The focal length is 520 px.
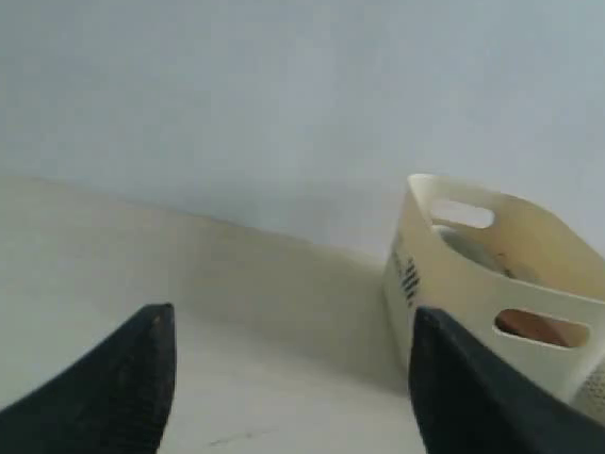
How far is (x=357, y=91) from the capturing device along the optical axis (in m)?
0.626

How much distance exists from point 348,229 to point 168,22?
34.1 cm

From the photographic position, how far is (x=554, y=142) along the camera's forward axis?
2.122 feet

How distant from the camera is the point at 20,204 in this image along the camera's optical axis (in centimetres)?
61.5

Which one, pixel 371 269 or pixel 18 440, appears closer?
pixel 18 440

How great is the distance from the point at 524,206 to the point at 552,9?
22.2 cm

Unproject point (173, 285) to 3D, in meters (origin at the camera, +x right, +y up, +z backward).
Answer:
(-0.134, -0.060, -0.543)

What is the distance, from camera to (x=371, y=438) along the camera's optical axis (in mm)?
424

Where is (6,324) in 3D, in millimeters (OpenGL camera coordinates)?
(-244, -80, -437)

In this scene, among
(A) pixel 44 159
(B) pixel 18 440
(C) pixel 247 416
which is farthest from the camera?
(A) pixel 44 159

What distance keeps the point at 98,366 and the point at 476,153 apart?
0.631 meters

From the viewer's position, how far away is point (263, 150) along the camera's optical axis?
66.2 cm

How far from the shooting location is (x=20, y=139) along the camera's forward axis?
2.184 ft

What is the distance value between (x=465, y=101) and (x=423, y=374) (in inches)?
22.48

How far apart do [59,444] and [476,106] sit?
636 millimetres

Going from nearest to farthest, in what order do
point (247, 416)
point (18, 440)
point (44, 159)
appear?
point (18, 440), point (247, 416), point (44, 159)

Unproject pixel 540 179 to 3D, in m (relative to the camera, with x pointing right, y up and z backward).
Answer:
(0.299, 0.060, -0.668)

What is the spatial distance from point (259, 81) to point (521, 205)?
1.136 ft

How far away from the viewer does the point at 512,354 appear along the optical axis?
0.441 m

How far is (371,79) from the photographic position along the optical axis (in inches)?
24.38

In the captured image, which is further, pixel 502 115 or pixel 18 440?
pixel 502 115

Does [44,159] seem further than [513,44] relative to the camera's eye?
Yes

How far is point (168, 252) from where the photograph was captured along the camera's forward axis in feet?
1.960
